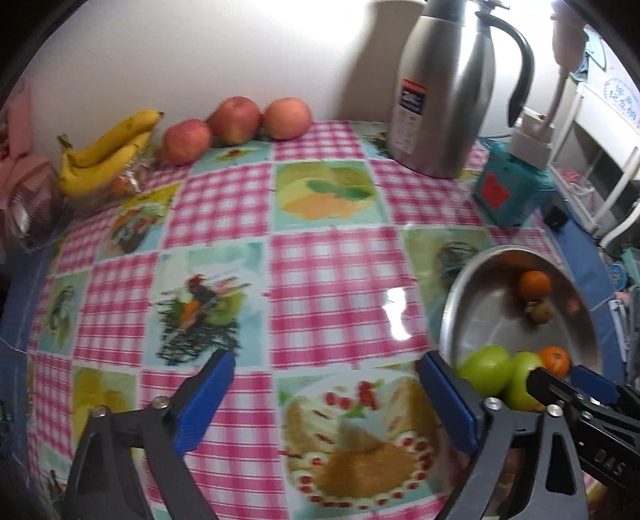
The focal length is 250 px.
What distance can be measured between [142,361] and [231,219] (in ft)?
0.54

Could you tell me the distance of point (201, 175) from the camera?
27.5 cm

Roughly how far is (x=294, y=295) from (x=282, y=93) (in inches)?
12.81

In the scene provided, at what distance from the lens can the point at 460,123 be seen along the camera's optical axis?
0.692 ft

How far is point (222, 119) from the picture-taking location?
0.889 ft

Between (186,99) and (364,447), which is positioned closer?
(364,447)

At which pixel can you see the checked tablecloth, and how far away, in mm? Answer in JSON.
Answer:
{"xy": [320, 280], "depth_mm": 202}

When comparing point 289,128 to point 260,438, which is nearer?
point 260,438

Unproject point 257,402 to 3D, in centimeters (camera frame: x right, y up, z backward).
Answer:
(-4.7, -8.6, -15.6)

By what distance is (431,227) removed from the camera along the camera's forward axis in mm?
232

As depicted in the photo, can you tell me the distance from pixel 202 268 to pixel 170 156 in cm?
20.7

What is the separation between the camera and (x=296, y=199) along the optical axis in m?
0.25

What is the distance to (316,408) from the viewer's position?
0.509 ft

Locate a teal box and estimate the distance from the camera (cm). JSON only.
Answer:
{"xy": [507, 192], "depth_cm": 20.4}

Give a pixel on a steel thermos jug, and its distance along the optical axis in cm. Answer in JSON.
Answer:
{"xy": [444, 87], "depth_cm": 17.8}

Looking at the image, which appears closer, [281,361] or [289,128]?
[281,361]

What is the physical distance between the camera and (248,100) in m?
0.28

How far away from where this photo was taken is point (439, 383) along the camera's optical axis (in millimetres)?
86

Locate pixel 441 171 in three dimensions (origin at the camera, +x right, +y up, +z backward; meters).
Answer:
(0.152, 0.144, -0.271)

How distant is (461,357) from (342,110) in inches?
15.43

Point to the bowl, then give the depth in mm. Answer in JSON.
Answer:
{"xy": [492, 321], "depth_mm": 184}
